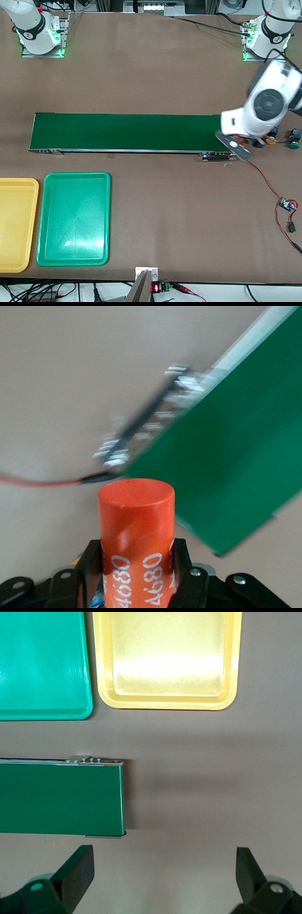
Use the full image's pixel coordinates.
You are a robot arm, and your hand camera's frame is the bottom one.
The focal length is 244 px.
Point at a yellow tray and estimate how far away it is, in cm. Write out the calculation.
Pixel: (166, 656)
Edge pixels: (97, 661), (238, 661)
Span in the image = 238 - 97 = 141 px
Physical span ~ 26.4 cm
Depth = focal length * physical span / span in the image = 244 * 26.4 / 141 = 45.7 cm
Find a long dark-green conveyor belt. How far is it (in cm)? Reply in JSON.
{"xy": [50, 794], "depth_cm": 47.4}
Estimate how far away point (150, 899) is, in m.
0.622
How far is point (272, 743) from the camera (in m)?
0.514
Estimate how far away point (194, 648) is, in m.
0.466
